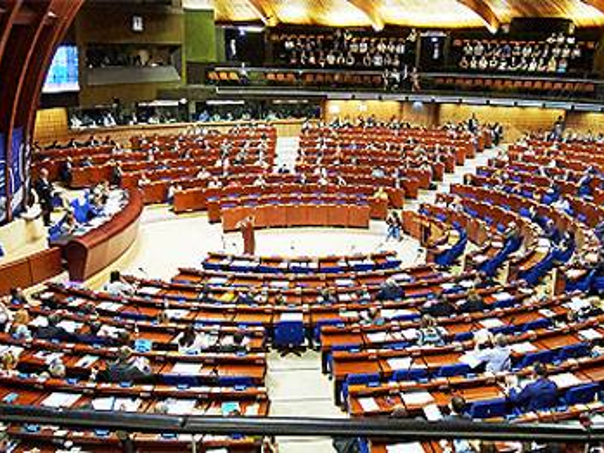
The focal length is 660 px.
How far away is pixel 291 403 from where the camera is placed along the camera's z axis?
43.9 feet

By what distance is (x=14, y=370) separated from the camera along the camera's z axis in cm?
1256

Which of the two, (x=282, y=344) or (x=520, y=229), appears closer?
(x=282, y=344)

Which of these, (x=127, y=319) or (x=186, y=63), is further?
(x=186, y=63)

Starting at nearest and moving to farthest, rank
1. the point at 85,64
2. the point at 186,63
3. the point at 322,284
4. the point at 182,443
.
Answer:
the point at 182,443, the point at 322,284, the point at 85,64, the point at 186,63

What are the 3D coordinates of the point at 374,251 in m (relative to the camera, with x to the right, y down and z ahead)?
(2.73, 0.94, 24.48)

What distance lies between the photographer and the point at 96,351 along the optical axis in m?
13.1

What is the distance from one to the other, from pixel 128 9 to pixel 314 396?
33.0m

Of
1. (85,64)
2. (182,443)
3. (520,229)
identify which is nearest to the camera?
(182,443)

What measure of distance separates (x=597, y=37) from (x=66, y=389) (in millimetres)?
44229

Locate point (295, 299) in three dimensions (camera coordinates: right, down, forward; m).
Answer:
(-0.16, 1.88, 16.94)

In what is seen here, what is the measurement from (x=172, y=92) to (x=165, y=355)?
3335 centimetres

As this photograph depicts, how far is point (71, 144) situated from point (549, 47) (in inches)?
1289

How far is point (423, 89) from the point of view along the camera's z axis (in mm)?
47895

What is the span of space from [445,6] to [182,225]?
29.7 m

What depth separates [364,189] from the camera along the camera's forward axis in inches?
1146

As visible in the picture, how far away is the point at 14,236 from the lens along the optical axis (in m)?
23.6

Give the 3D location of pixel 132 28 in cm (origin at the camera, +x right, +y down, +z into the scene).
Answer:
(-1004, -1183, 4053)

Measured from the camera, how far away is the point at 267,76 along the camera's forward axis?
4906 cm

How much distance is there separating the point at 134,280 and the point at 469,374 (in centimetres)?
990

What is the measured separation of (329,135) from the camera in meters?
40.5

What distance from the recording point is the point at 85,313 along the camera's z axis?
15883 mm
